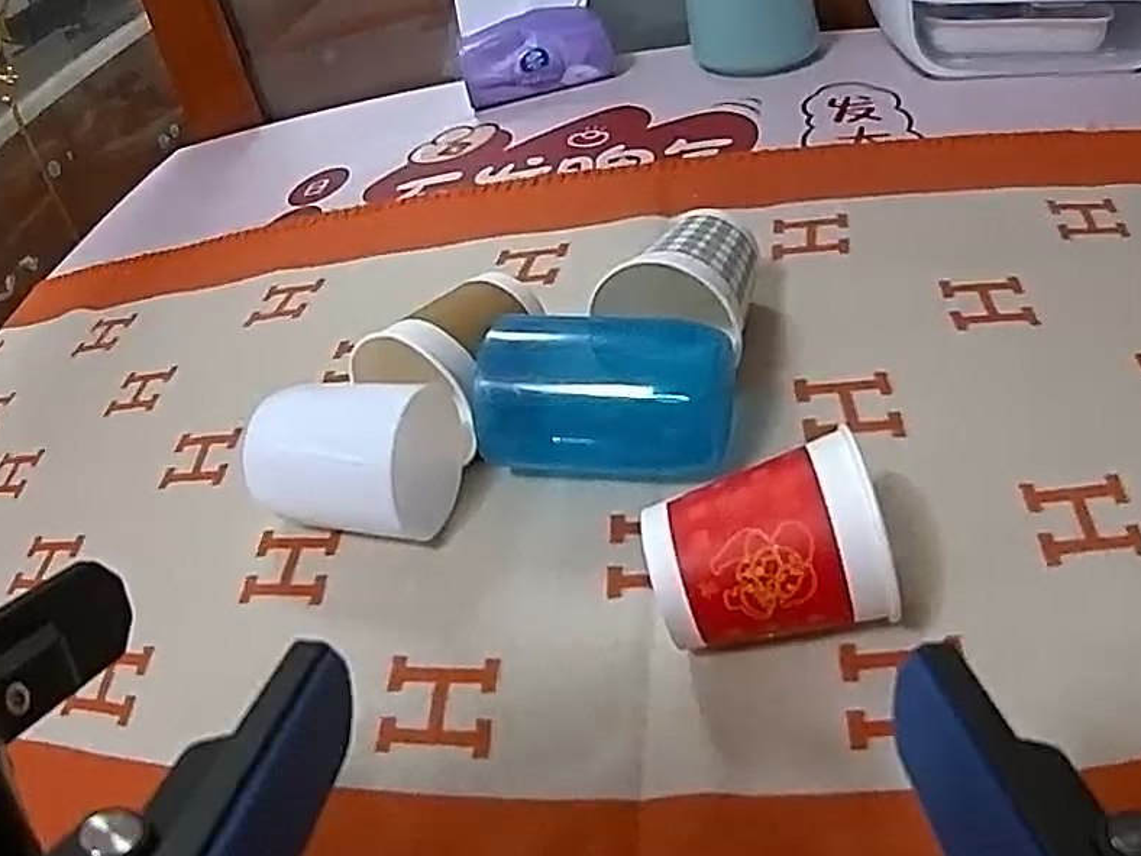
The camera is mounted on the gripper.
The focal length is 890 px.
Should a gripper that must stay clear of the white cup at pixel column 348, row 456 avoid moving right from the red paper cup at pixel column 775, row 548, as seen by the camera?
no
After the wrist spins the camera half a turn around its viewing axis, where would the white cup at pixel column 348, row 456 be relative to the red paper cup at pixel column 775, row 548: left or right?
right
